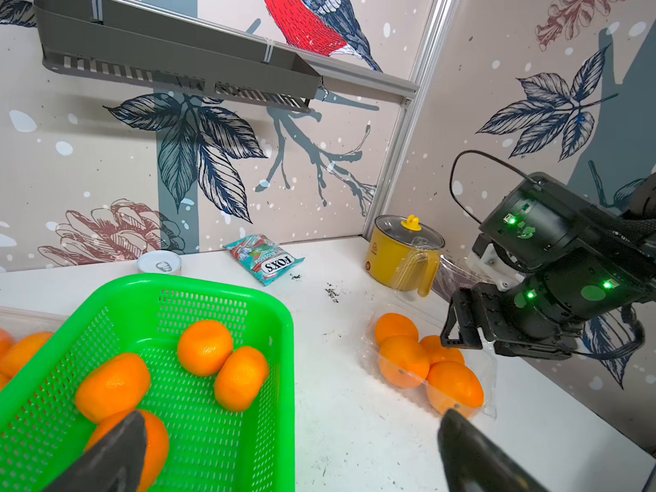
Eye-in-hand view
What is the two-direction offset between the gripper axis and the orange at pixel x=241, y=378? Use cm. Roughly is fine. left by 6; down by 19
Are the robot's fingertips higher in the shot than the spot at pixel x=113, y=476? yes
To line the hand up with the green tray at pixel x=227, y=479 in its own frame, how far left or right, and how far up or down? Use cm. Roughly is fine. left by 7; down by 26
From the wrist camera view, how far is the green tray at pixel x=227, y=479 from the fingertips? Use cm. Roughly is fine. 30
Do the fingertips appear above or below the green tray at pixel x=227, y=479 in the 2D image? above
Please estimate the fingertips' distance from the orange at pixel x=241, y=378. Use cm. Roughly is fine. 28
